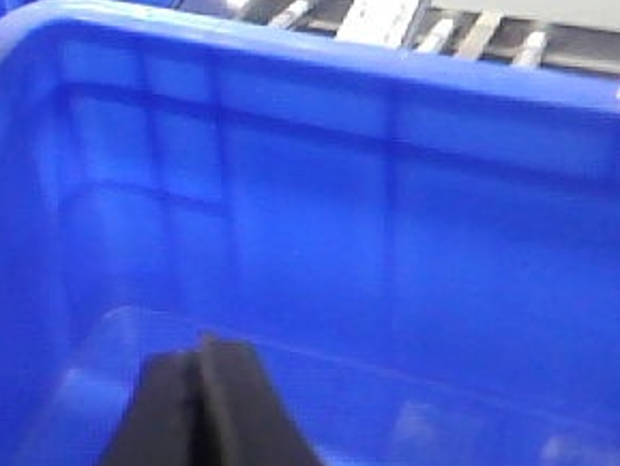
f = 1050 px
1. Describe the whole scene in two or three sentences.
A blue plastic bin with ridged inner walls fills most of the view, and no distinct objects can be made out in the visible part of it. A dark gripper tip, blurry and out of focus, reaches in from the bottom edge. Beyond the bin's rim at the top are some white or pale bars or rods.
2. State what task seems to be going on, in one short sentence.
The gripper seems to be reaching into or over a bin, perhaps to pick something up or put something down, but no object is clearly visible.
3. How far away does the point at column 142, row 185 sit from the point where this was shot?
~41 centimeters.
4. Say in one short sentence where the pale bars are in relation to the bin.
The pale bars are just beyond the far rim of the blue bin.
